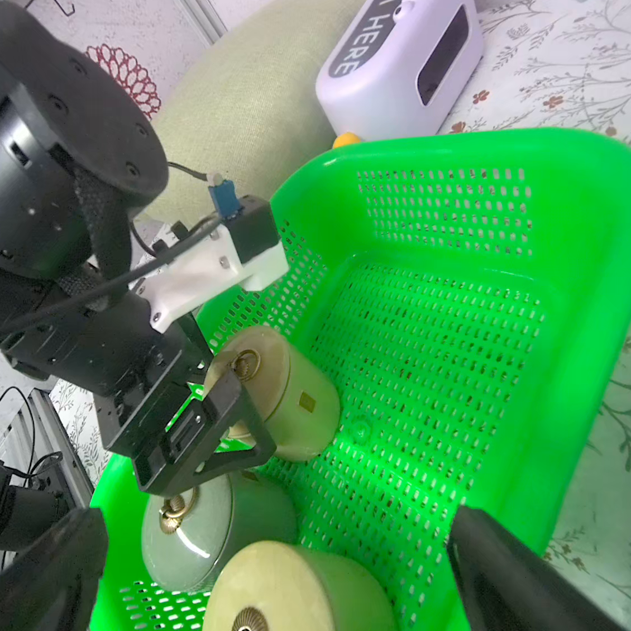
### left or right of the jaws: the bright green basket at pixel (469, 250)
right

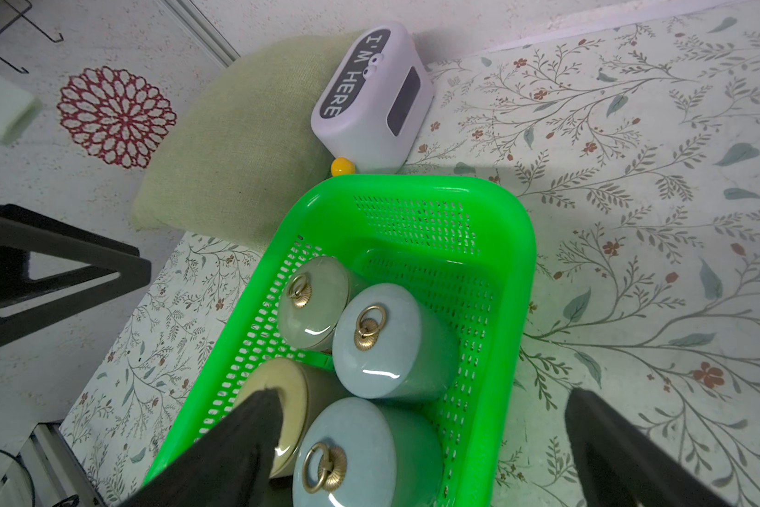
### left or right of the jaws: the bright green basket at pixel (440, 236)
right

